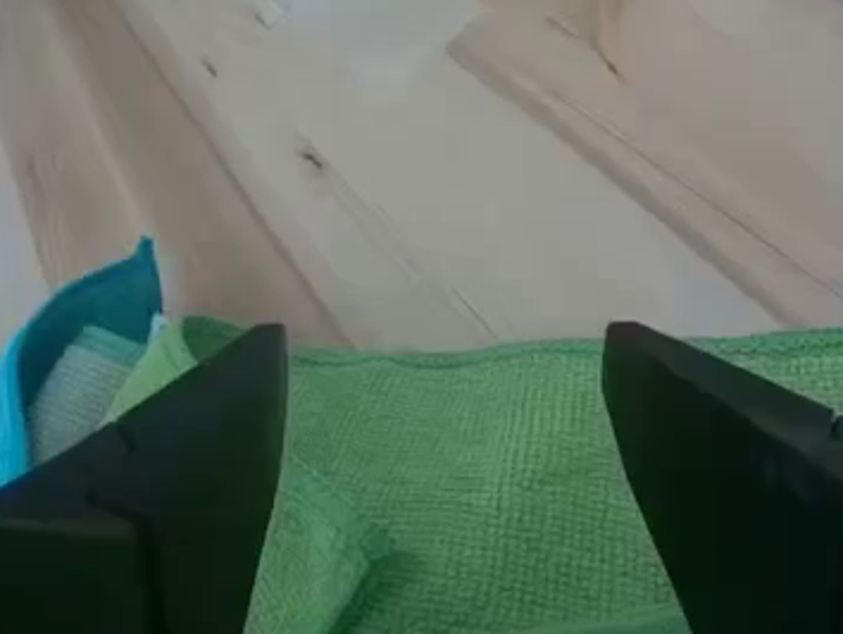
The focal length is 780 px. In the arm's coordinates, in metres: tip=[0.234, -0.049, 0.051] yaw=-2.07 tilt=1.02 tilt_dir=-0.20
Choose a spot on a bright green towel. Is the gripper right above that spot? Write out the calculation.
Bright green towel: pixel (456, 532)
Where the gripper would land: (558, 462)
Offset right in the image ≈ -0.021 m
Offset up in the image ≈ -0.012 m
Image right, in the arm's axes = (cos(yaw), sin(yaw)) = (cos(-2.07), sin(-2.07)) = (-0.479, -0.878)
Image up, in the arm's axes = (-sin(yaw), cos(yaw)) = (0.878, -0.479)
Move = offset right × image right + offset up × image up = -0.021 × (-0.479, -0.878) + (-0.012) × (0.878, -0.479) = (0.000, 0.024) m
New position = tip + move = (0.234, -0.049) + (0.000, 0.024) = (0.234, -0.025) m
Length of the move = √(0.000² + 0.024²) = 0.024 m
Lined up (within 0.02 m)? 0.024 ≥ 0.02, so no
